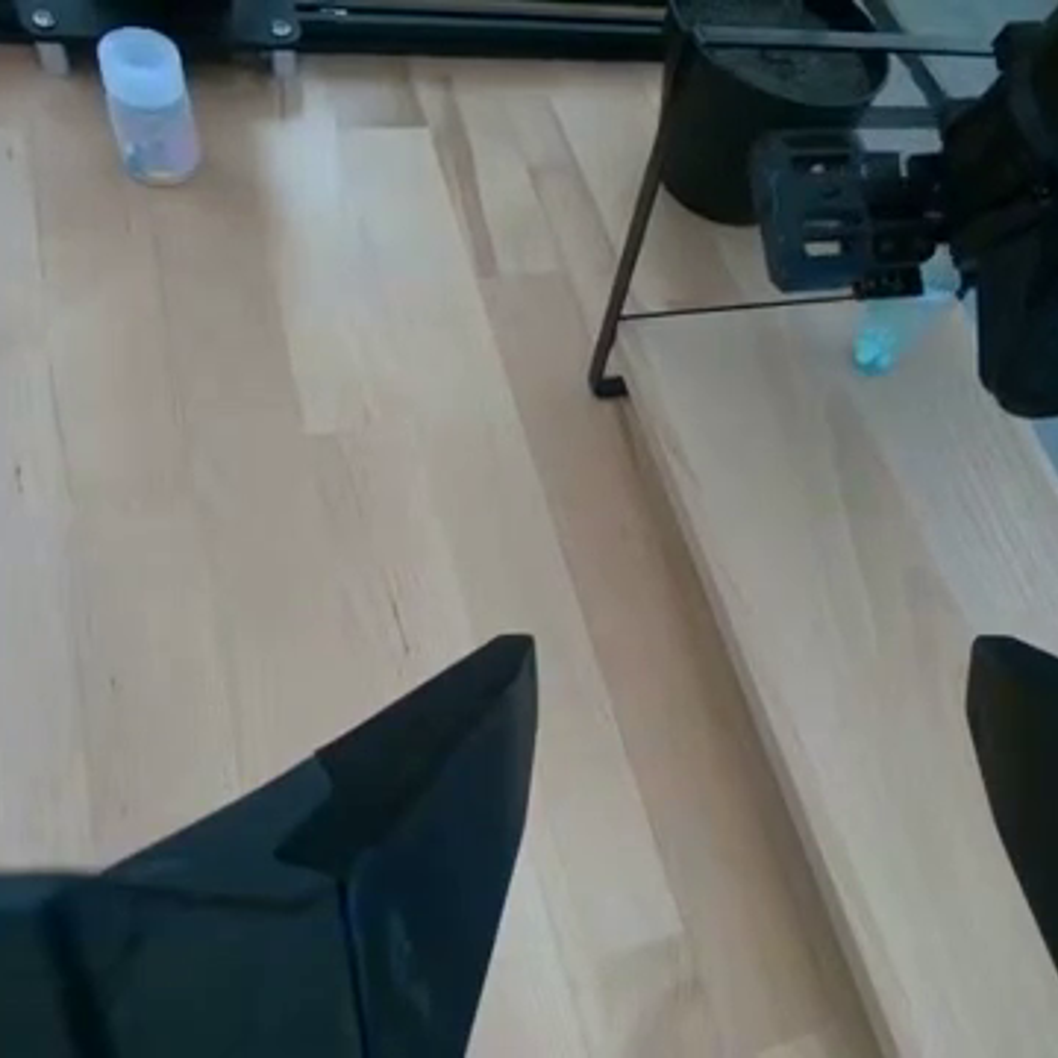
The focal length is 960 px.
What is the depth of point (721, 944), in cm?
35.7
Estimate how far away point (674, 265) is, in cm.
52.2
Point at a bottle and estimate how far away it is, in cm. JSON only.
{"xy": [139, 57], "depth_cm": 40.9}
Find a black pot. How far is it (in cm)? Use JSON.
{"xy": [727, 107], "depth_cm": 47.1}
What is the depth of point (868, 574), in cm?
40.1
